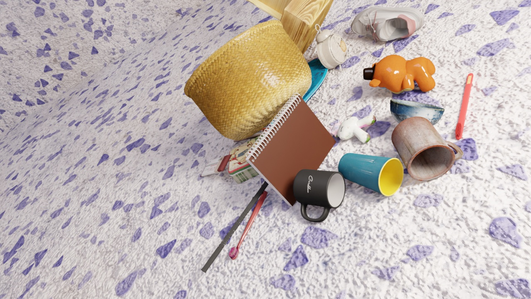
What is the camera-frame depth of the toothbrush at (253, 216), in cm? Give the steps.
Opposite edges: (264, 190), (230, 258)
True span across the view ~ 18.1 cm
Apparent span = sqrt((264 - 230)**2 + (258 - 190)**2) = 76 px
Focal length ~ 380 px
Depth = focal length * true span / apparent span = 380 * 18.1 / 76 = 90.5 cm
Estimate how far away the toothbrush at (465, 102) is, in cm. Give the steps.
Opposite edges: (471, 73), (457, 139)
True span across the view ~ 15.0 cm
Apparent span = sqrt((471 - 457)**2 + (139 - 73)**2) = 67 px
Depth = focal length * true span / apparent span = 380 * 15.0 / 67 = 85.1 cm
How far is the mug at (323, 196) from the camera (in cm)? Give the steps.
Opposite edges: (318, 170), (318, 222)
True span across the view ~ 11.4 cm
Apparent span = 222 - 170 = 52 px
Depth = focal length * true span / apparent span = 380 * 11.4 / 52 = 83.3 cm
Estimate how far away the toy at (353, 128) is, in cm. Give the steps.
Opposite edges: (332, 133), (375, 117)
True span across the view ~ 11.6 cm
Apparent span = sqrt((375 - 332)**2 + (133 - 117)**2) = 46 px
Depth = focal length * true span / apparent span = 380 * 11.6 / 46 = 95.8 cm
